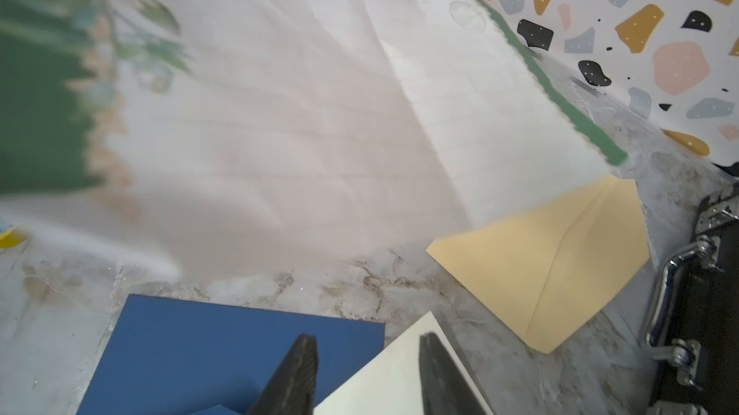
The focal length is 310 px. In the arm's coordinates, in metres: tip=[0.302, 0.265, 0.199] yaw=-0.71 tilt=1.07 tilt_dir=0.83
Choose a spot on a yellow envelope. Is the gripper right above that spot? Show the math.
Yellow envelope: pixel (546, 265)
Going straight down, the gripper lands at: (358, 380)
Error right in the picture ≈ 0.178 m
Error up in the picture ≈ 0.089 m
Picture right, in the arm's axes = (cos(yaw), sin(yaw)) = (cos(-0.71), sin(-0.71)) = (0.758, -0.652)
Picture up, in the arm's axes = (-sin(yaw), cos(yaw)) = (0.652, 0.758)
Move = error right * picture right + error up * picture up = 0.178 * (0.758, -0.652) + 0.089 * (0.652, 0.758) = (0.193, -0.049) m
Target = tip + move = (0.302, 0.265) + (0.193, -0.049) = (0.495, 0.216) m
Length of the move = sqrt(0.193^2 + (-0.049)^2) = 0.199 m
Lined up (within 0.02 m)? 0.199 >= 0.02, so no
